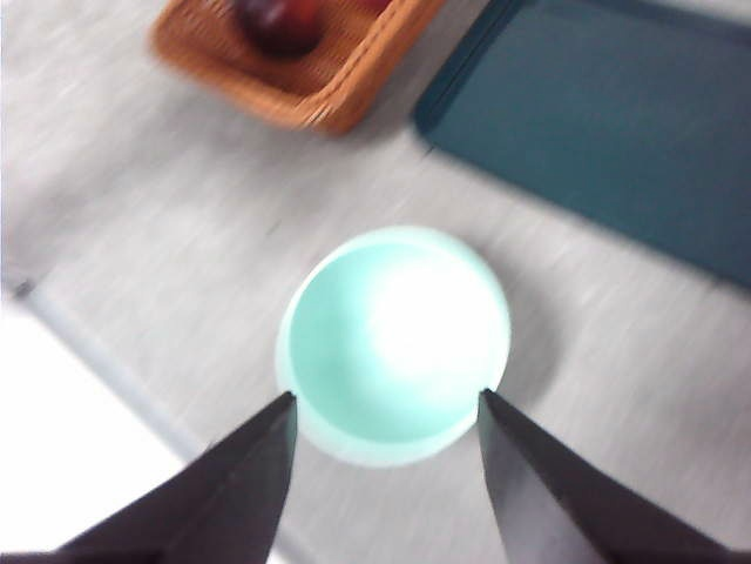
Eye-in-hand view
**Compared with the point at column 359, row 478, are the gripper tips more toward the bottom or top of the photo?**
top

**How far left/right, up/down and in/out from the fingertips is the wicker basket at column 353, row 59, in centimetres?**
left by 2.0 cm / up by 8.1 cm / forward by 25.6 cm

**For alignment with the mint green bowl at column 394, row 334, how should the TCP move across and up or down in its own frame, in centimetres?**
right by 0.6 cm / down by 7.8 cm

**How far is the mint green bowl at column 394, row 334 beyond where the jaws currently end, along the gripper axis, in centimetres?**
18.9 cm

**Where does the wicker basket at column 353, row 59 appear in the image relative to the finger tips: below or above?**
above

